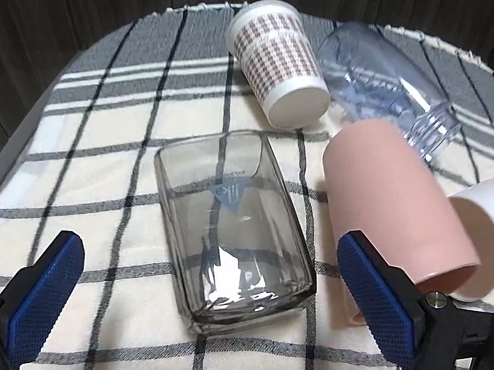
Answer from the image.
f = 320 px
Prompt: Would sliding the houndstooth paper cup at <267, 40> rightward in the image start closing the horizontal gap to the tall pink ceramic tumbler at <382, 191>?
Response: Yes.

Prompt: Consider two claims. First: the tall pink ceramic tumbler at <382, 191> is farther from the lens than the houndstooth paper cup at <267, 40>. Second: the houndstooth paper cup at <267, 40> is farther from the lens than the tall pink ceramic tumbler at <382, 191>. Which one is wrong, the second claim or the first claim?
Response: The first claim.

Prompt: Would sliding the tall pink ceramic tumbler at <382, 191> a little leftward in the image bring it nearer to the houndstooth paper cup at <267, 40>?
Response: Yes.

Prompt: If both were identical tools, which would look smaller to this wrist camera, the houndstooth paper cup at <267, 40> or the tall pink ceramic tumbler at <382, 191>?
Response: The houndstooth paper cup.

